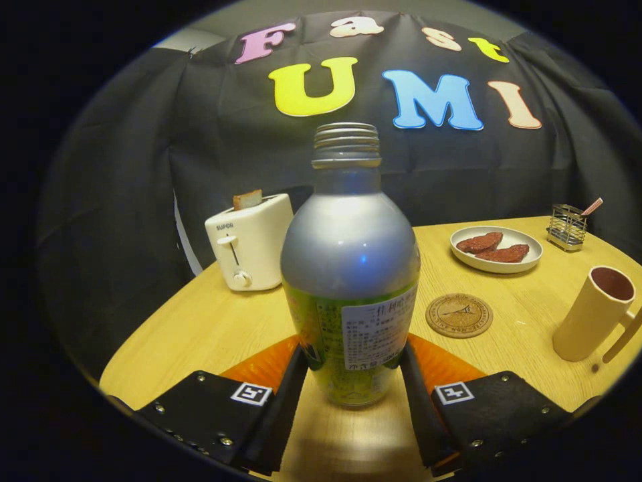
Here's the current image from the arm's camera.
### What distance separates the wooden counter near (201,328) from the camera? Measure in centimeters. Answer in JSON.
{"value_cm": 29.2}

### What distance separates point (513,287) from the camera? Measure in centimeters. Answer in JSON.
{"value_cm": 22.9}

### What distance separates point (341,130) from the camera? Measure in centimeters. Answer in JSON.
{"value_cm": 7.4}

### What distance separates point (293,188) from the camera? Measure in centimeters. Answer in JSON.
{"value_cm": 67.7}

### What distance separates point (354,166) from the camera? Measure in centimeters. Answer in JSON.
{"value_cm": 7.7}

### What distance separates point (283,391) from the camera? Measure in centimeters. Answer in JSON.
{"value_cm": 7.4}

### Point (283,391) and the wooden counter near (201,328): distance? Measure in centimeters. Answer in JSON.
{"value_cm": 29.4}

